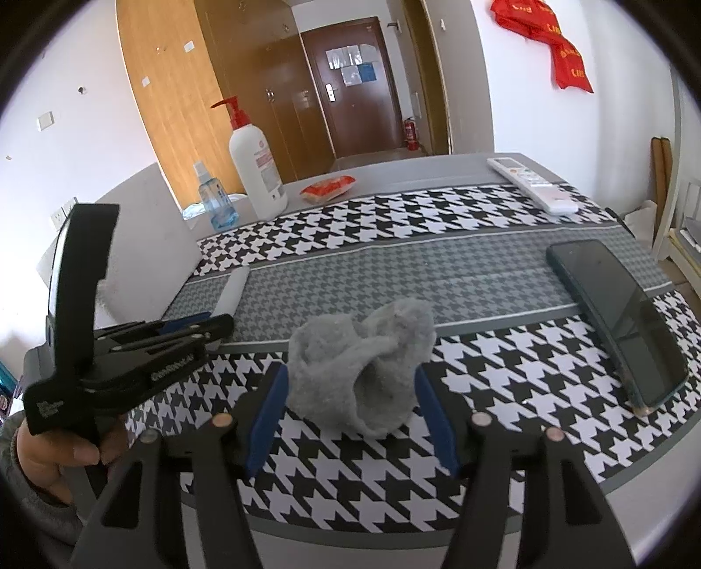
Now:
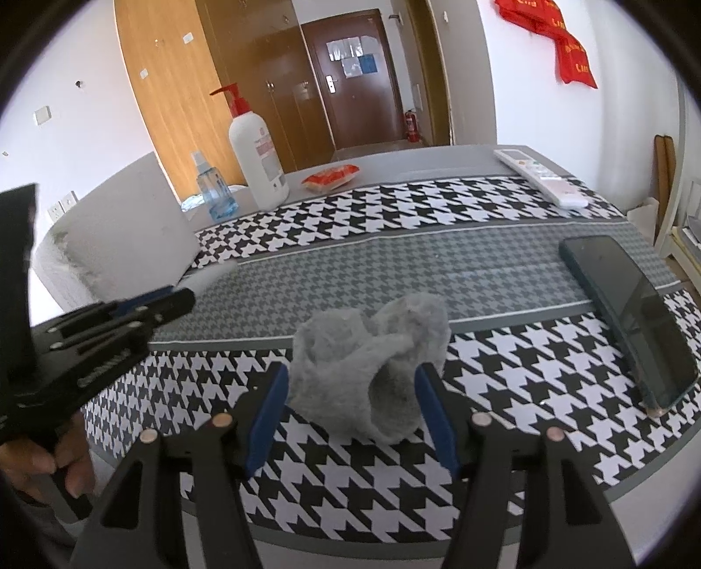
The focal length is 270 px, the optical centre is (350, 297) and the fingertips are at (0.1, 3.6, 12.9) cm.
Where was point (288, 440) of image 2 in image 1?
[283, 435]
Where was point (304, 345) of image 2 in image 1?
[299, 347]
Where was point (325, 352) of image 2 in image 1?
[318, 353]
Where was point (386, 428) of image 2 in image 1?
[373, 423]
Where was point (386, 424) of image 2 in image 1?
[374, 420]
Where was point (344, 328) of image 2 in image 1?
[335, 332]
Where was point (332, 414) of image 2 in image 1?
[322, 409]
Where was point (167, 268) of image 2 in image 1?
[170, 275]
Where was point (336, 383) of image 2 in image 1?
[327, 380]
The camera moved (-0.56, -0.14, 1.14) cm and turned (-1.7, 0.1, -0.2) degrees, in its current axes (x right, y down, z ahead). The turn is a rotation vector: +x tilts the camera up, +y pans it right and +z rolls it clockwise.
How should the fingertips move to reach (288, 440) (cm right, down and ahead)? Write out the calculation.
In image 1: (283, 435)
Lens distortion: large, but it has little effect on this depth
Without the rotation = (283, 435) rotated by (1.7, -0.1, 0.2) degrees = (283, 425)
Parallax in y = 425 - 440 = -15 px
Pixels from centre = 425 - 297 = 128 px
Depth = (focal length * move down - pixels from centre * move ahead) / parallax = (270 * (-0.14) - 128 * 1.14) / (-15) = (-37.8 - 145.92) / (-15) = -183.72 / (-15) = 12.2 cm
Right of the camera ≈ -3.2 cm
Down from the camera ≈ 7.3 cm
Offset = (right, down, depth) - fingertips = (-3.2, 7.3, 12.2) - (0.1, 3.6, 12.9) = (-3.3, 3.7, -0.7) cm
Is that point where the fingertips would close? no
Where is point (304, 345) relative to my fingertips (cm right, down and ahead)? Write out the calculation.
In image 1: (299, 347)
Lens distortion: small
Without the rotation = (299, 347) rotated by (1.7, -0.1, 0.2) degrees = (299, 339)
Parallax in y = 339 - 345 = -6 px, too small to triangulate
Depth ≈ 14.2 cm
Right of the camera = (x - centre x) * depth / focal length = (304 - 350) * 14.2 / 270 = -2.4 cm
Down from the camera = (y - centre y) * depth / focal length = (345 - 297) * 14.2 / 270 = 2.5 cm
Offset = (right, down, depth) - fingertips = (-2.4, 2.5, 14.2) - (0.1, 3.6, 12.9) = (-2.5, -1.1, 1.3) cm
Is that point where the fingertips would close? no
